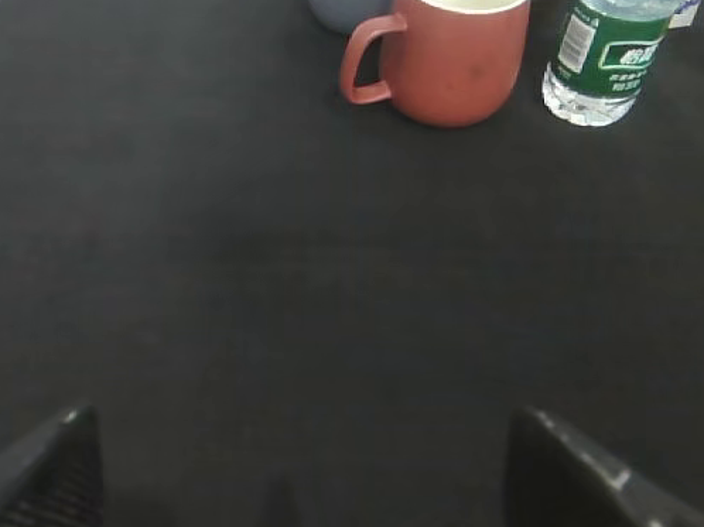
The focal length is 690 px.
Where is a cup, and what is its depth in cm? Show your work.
Location: (451, 30)
Opposite edges: (382, 17), (521, 57)
Span in the image = sqrt((521 - 382)^2 + (57 - 17)^2) = 145 px
True span ≈ 8.5 cm
Depth = focal length * true span / span in the image = 690 * 8.5 / 145 = 40.4 cm
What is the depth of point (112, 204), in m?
0.402
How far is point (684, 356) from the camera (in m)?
0.337
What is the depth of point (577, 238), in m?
0.389
